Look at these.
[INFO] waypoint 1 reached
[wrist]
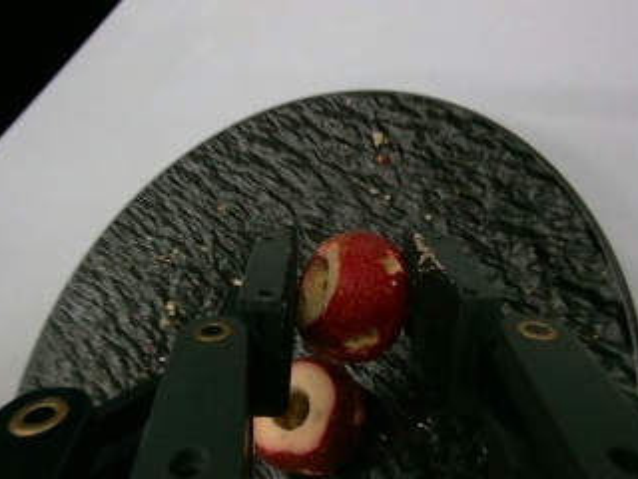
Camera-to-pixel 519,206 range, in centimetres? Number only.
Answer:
11.9
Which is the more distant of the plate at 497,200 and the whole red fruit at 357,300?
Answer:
plate
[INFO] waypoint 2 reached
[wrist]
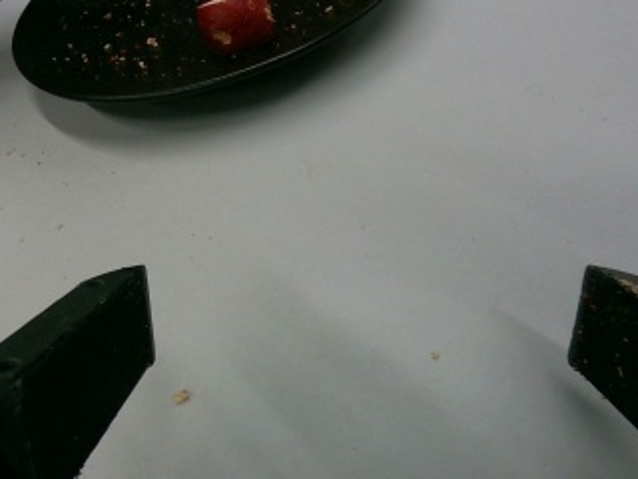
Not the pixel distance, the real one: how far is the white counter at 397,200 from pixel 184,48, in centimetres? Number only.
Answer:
12.9
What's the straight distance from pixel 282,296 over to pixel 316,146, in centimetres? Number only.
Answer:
6.3
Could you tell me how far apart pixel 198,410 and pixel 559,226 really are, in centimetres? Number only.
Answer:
11.4
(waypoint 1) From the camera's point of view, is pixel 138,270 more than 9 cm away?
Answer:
yes
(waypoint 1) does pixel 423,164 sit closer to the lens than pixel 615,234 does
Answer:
no
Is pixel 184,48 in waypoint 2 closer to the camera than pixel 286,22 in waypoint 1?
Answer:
yes
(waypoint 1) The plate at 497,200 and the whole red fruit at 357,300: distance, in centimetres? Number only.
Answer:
6.2
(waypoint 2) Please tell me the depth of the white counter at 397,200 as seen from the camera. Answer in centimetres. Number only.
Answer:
14.2
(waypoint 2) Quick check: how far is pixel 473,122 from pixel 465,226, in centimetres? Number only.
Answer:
4.6
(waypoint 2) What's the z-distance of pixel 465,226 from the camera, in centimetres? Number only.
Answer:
13.2
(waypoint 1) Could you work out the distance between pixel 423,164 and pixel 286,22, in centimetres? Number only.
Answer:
18.5
